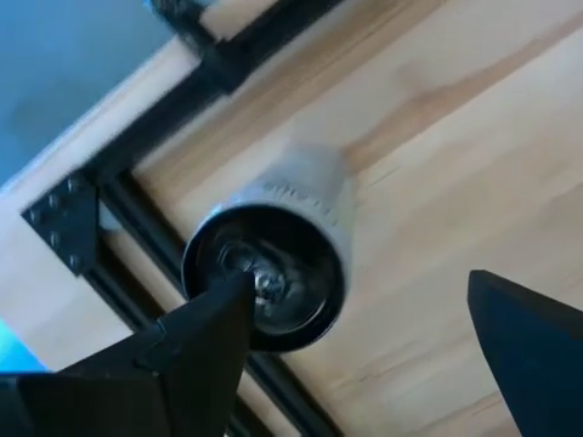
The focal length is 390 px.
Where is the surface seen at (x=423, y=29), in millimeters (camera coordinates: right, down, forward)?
(80, -115, 233)

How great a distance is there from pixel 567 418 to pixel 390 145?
0.210m

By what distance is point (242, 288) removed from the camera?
95 millimetres

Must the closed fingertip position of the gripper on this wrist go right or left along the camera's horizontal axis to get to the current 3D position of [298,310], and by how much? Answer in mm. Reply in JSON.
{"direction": "left", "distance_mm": 18}

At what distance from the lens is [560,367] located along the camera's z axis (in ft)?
0.217

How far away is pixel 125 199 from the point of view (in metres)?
0.289

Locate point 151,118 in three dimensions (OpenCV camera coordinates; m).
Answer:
(-0.090, -0.065, 0.264)

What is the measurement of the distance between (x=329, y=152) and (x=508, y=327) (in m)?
0.197

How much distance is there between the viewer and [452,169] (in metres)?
0.253

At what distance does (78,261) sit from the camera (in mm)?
296

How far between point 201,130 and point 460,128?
0.174m

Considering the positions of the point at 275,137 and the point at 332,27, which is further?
the point at 275,137

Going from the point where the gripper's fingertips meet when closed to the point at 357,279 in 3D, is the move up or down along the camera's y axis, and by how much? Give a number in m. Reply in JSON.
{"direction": "down", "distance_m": 0.026}

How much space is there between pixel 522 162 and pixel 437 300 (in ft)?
0.373

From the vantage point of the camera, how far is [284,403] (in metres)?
0.316

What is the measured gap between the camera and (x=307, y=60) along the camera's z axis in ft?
0.822

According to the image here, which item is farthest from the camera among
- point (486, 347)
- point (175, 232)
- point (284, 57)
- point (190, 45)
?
point (175, 232)

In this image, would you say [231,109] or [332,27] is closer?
[332,27]

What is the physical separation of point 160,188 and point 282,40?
13.5 cm

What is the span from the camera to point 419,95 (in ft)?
0.800

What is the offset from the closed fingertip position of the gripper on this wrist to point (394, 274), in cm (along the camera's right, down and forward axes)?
(5.5, 2.1, 17.5)

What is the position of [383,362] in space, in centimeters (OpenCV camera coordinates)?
(7.3, 11.5, 30.6)

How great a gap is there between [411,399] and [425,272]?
115mm

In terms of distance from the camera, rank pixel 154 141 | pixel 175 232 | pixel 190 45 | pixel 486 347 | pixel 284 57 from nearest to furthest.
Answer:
1. pixel 486 347
2. pixel 190 45
3. pixel 284 57
4. pixel 154 141
5. pixel 175 232

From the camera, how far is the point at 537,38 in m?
0.222

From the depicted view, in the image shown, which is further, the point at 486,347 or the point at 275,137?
the point at 275,137

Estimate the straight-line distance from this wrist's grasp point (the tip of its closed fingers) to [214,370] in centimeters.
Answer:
4.7
